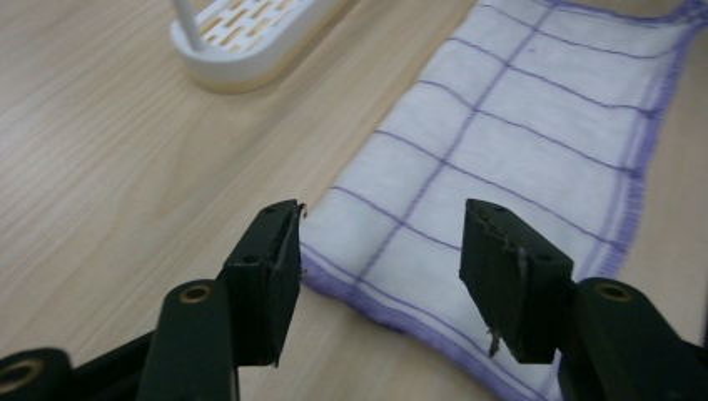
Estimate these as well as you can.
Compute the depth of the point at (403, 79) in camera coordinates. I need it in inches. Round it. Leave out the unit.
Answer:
9
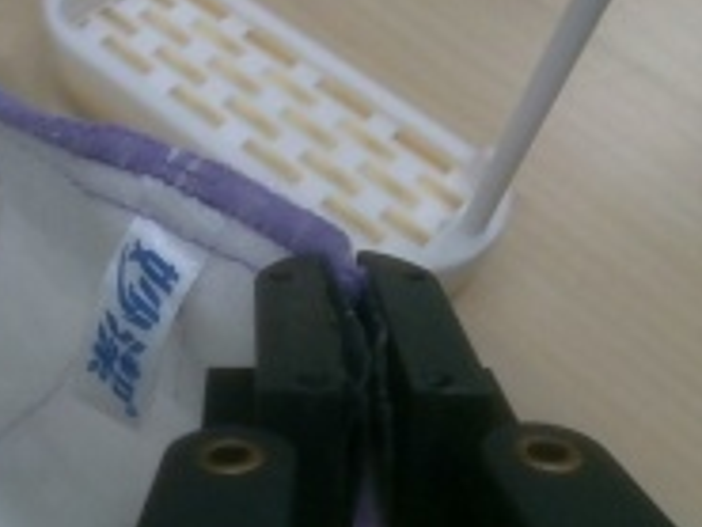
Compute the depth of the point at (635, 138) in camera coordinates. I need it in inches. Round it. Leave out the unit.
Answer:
12
